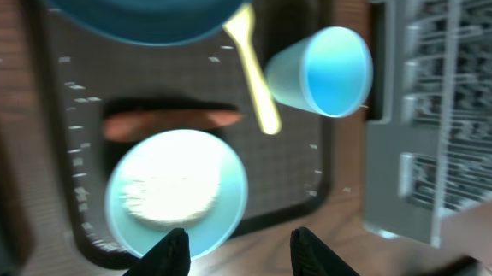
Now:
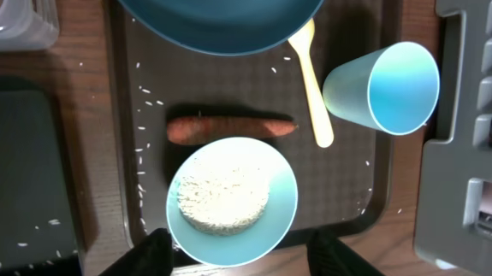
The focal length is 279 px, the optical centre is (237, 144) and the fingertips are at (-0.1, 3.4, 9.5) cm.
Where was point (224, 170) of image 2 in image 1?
[169, 164]
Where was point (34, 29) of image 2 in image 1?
out of view
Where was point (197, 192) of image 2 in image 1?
[143, 190]
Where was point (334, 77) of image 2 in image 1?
[274, 64]
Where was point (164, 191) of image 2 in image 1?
[103, 191]
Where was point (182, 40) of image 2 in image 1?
[112, 30]
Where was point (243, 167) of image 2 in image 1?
[189, 160]
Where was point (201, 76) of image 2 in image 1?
[138, 69]
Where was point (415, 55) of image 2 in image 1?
[345, 39]
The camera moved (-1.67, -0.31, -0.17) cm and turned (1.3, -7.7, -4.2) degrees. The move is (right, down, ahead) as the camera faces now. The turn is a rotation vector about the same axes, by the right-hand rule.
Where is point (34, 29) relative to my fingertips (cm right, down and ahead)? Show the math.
Same point in image 1: out of view, so can't triangulate
Estimated depth ≈ 19.1 cm
Right of the camera ≈ -14.1 cm
Down from the camera ≈ -8.0 cm
From the fingertips = (right, down, depth) - fingertips = (-14.1, -8.0, 19.1) - (-0.1, 3.4, 9.5) = (-14.0, -11.4, 9.6) cm
If I closed now, would that point be between the fingertips? no
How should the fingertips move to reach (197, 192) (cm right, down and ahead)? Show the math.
Same point in image 1: (143, 190)
Lens distortion: small
With the camera's turn undone = (143, 190) rotated by (-1.3, 7.7, 4.2) degrees = (180, 189)
Parallax in x = 180 - 197 = -17 px
Pixels from centre = 180 - 237 = -57 px
Depth = (focal length × move right - pixels from centre × move ahead) / parallax = (279 × (-1.67) - (-57) × (-0.17)) / (-17) = (-465.93 - 9.69) / (-17) = -475.62 / (-17) = 28.0 cm
Right of the camera = (x - centre x) × depth / focal length = (197 - 237) × 28.0 / 279 = -4.0 cm
Down from the camera = (y - centre y) × depth / focal length = (192 - 144) × 28.0 / 279 = 4.8 cm
From the fingertips = (right, down, depth) - fingertips = (-4.0, 4.8, 28.0) - (-0.1, 3.4, 9.5) = (-3.9, 1.4, 18.5) cm
If I closed now, would that point be between the fingertips? no
